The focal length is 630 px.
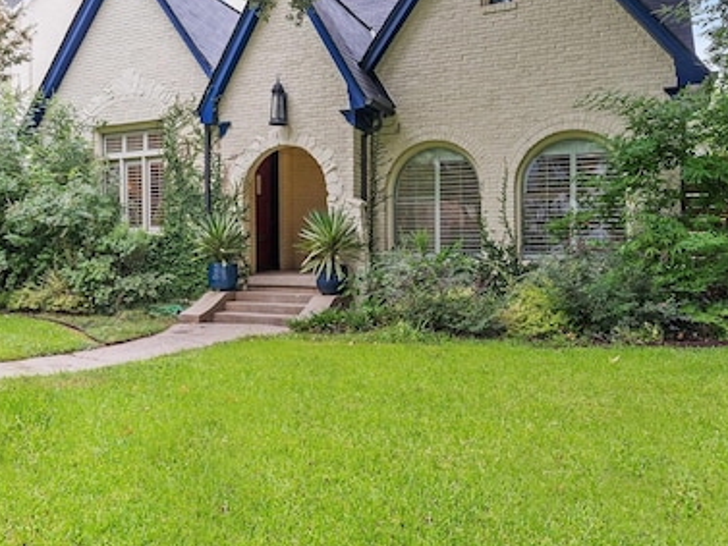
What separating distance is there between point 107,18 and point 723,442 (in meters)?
13.1

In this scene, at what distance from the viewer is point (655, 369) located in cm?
636

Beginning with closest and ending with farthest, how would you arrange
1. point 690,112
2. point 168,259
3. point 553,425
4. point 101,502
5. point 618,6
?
point 101,502 → point 553,425 → point 690,112 → point 618,6 → point 168,259

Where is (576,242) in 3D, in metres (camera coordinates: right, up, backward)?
(3.27, 0.51, -10.06)

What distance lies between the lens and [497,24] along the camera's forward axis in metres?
10.4

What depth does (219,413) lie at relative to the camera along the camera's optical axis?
474 centimetres

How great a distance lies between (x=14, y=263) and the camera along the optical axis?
10741 millimetres

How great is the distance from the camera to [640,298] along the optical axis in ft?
27.8

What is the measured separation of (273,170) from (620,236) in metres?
7.16

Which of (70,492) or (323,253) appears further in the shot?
(323,253)

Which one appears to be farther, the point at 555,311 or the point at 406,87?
the point at 406,87

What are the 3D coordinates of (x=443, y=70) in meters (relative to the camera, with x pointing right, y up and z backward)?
(1.35, 3.52, -10.75)

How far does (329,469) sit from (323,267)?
679 cm

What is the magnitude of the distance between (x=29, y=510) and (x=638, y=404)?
4.33m

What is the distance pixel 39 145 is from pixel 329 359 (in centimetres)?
821

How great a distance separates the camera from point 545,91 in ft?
33.5

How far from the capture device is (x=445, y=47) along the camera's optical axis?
10.7 metres

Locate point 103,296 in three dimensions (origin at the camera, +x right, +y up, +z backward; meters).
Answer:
(-4.37, -0.38, -10.19)

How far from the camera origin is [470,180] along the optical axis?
428 inches

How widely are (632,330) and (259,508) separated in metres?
6.27

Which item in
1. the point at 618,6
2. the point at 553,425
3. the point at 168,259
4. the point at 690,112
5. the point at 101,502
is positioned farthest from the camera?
the point at 168,259

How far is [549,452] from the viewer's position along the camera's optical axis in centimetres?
411

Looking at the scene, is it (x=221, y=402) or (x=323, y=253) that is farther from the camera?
(x=323, y=253)
